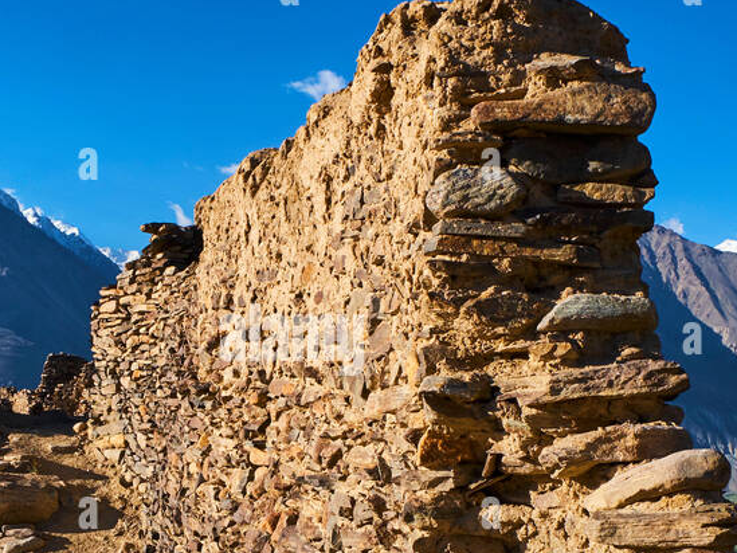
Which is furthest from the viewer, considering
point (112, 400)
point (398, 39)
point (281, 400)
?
point (112, 400)

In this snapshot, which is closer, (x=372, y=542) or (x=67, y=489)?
(x=372, y=542)

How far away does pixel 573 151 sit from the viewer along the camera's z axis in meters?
4.70

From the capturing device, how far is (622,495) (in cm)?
373

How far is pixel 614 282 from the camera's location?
4551 mm

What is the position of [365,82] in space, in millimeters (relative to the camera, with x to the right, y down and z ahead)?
(-34, -1181, 5609)

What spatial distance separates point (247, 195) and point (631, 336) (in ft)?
14.3

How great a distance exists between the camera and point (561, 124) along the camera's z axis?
15.1 feet

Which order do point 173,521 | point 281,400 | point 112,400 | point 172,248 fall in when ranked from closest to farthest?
1. point 281,400
2. point 173,521
3. point 172,248
4. point 112,400

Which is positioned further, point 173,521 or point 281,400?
point 173,521

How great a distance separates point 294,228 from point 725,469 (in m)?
3.95

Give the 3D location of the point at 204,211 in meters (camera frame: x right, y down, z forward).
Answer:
(-1.84, -0.71, 9.67)

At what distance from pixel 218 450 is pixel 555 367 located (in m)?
4.31

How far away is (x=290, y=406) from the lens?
643cm

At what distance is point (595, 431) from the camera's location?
4020 millimetres

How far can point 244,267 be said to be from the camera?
7810mm

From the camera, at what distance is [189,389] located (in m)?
8.71

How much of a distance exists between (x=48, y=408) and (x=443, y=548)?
52.5 feet

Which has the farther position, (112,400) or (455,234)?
(112,400)

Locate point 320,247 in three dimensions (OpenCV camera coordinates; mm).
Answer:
(-357, -194, 6265)

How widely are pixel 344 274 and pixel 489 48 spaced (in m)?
1.72

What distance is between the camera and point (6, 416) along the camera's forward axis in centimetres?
1566

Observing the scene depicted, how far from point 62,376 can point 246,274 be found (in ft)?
46.7
